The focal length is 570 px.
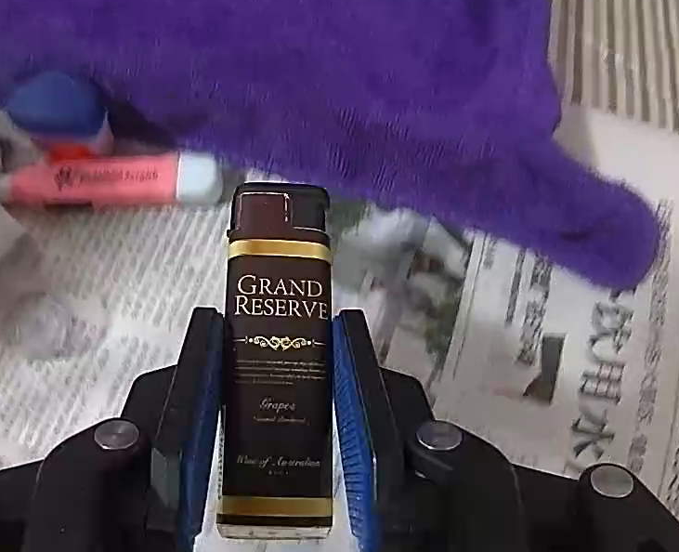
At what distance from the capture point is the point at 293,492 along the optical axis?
0.347 ft

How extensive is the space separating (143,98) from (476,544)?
0.163 meters

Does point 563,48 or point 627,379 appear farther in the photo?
point 563,48

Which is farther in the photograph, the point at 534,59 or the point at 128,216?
the point at 128,216

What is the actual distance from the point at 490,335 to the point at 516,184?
0.047 metres

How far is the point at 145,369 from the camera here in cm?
17.0

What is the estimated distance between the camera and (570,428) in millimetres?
163

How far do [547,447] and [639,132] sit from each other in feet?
0.404

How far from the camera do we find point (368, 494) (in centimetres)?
7.7

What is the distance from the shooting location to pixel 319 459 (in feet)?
0.360

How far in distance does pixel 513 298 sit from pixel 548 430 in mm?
44

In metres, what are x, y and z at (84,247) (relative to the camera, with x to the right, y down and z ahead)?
(-0.088, -0.008, 0.184)

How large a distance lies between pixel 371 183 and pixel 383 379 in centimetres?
9.6

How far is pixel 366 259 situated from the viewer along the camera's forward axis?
0.606 feet

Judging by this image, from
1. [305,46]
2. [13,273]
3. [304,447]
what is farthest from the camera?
[305,46]

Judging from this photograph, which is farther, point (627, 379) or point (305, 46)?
point (305, 46)

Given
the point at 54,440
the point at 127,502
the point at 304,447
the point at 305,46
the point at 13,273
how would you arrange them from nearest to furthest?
the point at 127,502 → the point at 304,447 → the point at 54,440 → the point at 13,273 → the point at 305,46

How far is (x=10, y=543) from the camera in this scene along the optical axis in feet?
0.211

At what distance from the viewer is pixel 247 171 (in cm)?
19.4

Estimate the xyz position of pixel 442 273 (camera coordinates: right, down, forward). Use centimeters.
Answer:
(3.3, 0.0, 18.2)

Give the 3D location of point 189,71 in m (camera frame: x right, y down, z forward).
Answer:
(-0.046, -0.062, 0.163)

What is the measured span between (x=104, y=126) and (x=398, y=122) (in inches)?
3.89

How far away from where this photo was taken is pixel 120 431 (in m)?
0.078
